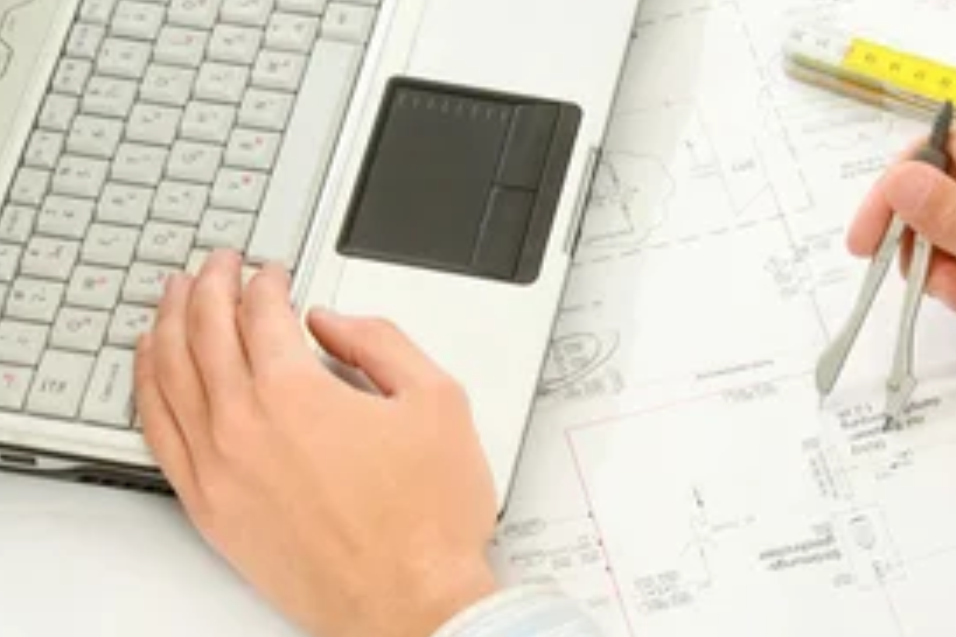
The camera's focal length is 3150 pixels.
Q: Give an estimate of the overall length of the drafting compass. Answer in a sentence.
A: It's about 0.12 meters long.
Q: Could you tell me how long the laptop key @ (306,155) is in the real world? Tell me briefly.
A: Around 0.09 meters long.
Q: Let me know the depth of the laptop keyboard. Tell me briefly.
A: Maybe 1.22 meters.
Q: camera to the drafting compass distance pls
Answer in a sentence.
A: The drafting compass sits about 1.20 meters away.
